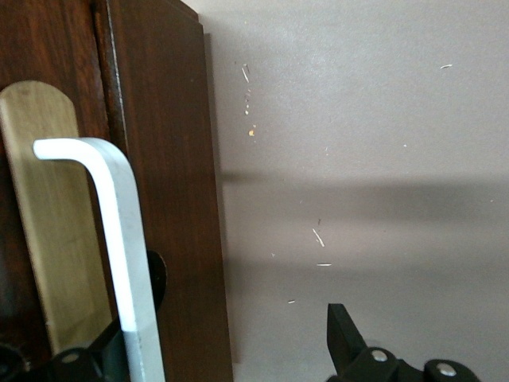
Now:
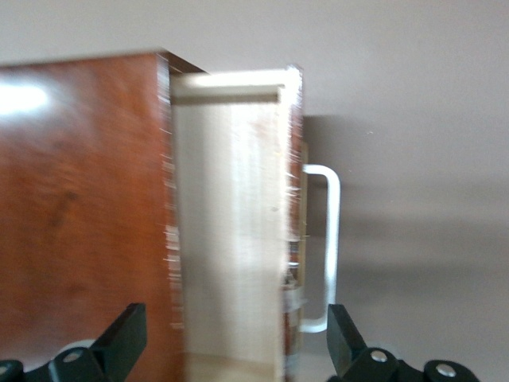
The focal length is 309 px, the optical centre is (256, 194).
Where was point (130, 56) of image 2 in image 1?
out of view
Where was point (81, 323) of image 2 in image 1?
out of view
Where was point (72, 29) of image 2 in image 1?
out of view
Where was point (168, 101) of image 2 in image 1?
out of view
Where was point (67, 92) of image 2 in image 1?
out of view
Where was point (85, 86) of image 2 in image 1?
out of view
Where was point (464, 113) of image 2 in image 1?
out of view
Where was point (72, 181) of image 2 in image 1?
out of view
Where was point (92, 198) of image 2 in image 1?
out of view
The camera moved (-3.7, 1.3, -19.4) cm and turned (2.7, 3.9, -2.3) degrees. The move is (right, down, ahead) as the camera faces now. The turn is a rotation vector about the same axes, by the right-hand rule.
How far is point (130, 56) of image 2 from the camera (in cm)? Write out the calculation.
In image 1: out of view, so can't triangulate
Depth ≈ 24.3 cm
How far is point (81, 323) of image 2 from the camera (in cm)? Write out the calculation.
In image 1: out of view, so can't triangulate
Depth ≈ 30.0 cm
